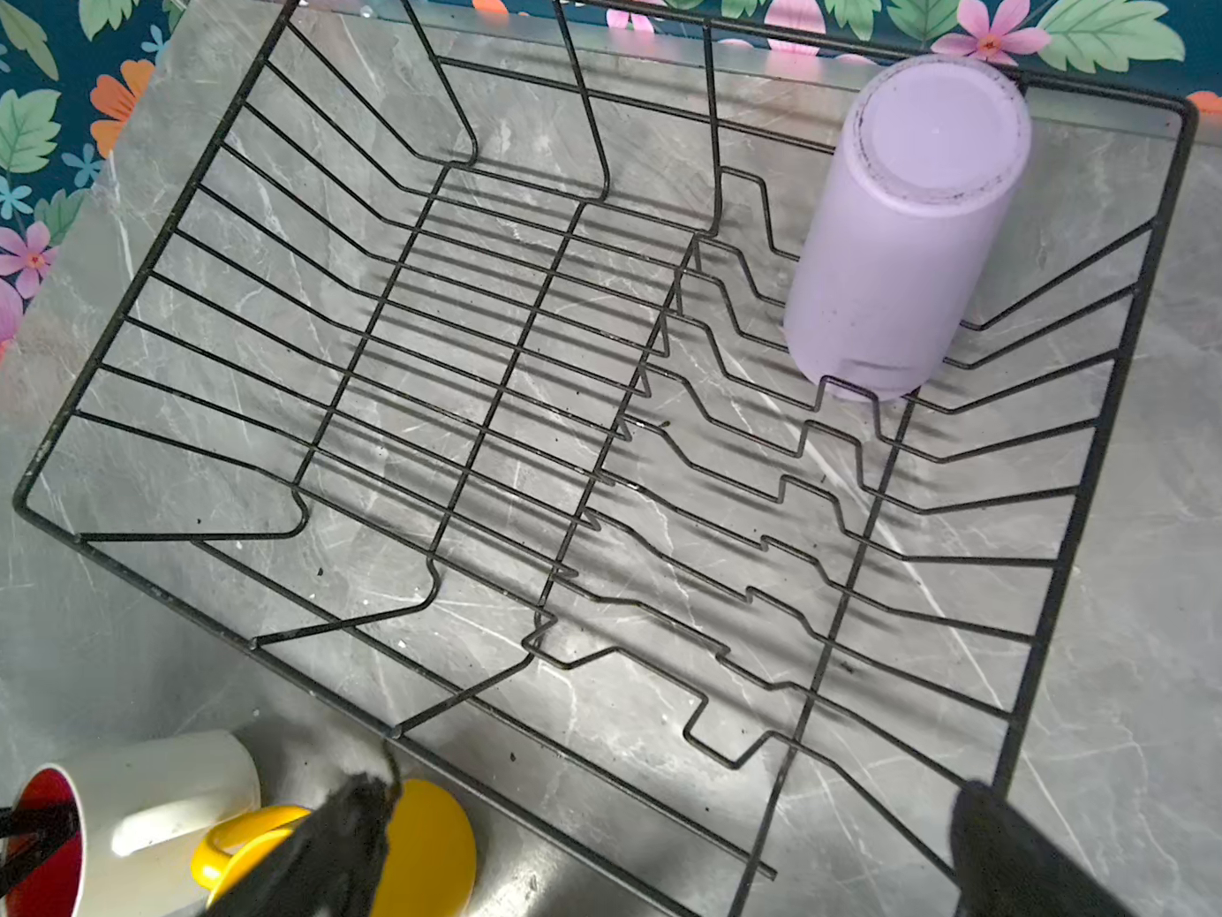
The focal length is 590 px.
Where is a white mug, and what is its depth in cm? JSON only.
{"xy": [157, 791], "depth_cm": 29.7}
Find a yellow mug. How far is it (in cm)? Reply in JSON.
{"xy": [428, 875], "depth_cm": 28.1}
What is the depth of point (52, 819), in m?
0.303
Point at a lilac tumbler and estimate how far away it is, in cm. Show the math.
Pixel: (934, 143)
Edge pixels: (821, 196), (988, 252)
Size in the image = √((988 - 821)² + (252 - 196)²) = 176 px
Actual size ≈ 6.2 cm
Depth = focal length · actual size / size in the image = 590 · 6.2 / 176 = 20.8 cm
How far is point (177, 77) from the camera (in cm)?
52.2
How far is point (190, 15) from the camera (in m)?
0.537
